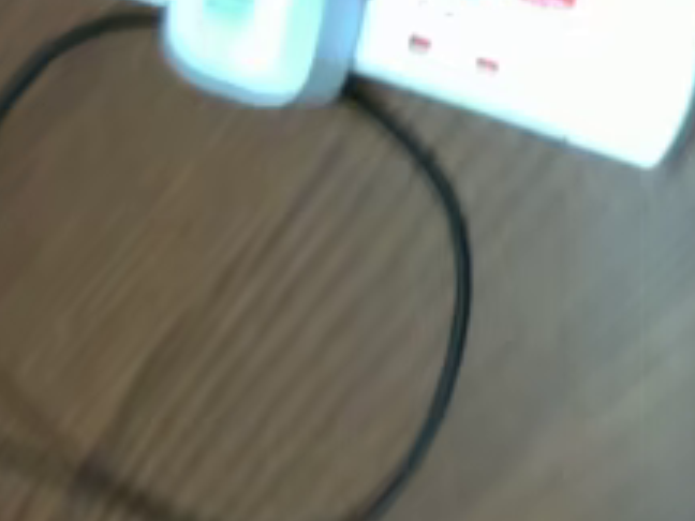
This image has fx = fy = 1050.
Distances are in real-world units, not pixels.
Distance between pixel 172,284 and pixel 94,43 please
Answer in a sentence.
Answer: A string stretched from pixel 172,284 to pixel 94,43 would measure 89mm.
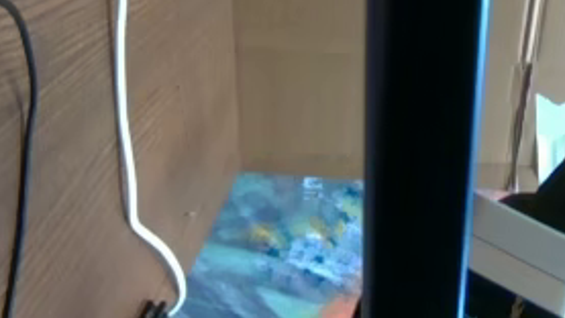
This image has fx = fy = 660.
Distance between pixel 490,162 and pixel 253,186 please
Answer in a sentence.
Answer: A string stretched from pixel 490,162 to pixel 253,186 would measure 391mm.
